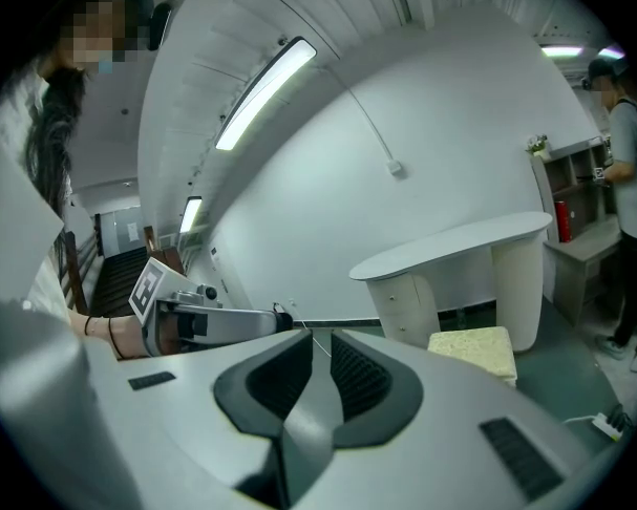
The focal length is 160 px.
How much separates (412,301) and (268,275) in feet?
6.830

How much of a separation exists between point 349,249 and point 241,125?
165.8cm

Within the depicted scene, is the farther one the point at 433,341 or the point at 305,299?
the point at 305,299

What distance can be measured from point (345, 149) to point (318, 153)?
304mm

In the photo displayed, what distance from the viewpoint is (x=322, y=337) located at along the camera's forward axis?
69.18 inches

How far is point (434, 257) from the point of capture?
608mm

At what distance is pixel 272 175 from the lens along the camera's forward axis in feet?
6.118

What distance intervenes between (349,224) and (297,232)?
672mm

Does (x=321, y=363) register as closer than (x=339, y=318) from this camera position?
Yes

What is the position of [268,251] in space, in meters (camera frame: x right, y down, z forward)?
(-0.740, -0.054, 2.265)

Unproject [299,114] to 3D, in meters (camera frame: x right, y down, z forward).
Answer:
(-0.215, -1.578, 1.433)

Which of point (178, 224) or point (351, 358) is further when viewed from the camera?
point (178, 224)

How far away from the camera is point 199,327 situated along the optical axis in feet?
0.335

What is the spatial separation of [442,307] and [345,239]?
1083 mm

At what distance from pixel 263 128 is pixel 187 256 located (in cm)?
452.3

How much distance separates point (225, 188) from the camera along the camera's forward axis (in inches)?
100.23

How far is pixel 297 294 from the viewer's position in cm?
214.7

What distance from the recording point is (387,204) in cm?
123.3

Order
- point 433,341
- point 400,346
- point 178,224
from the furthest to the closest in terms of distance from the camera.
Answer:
point 178,224 → point 433,341 → point 400,346

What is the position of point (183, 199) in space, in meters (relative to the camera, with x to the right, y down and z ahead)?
(-2.628, -1.067, 2.437)

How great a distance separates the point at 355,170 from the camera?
1306 millimetres

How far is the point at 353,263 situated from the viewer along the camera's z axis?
156.1cm

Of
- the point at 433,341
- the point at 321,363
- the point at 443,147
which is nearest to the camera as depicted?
the point at 433,341
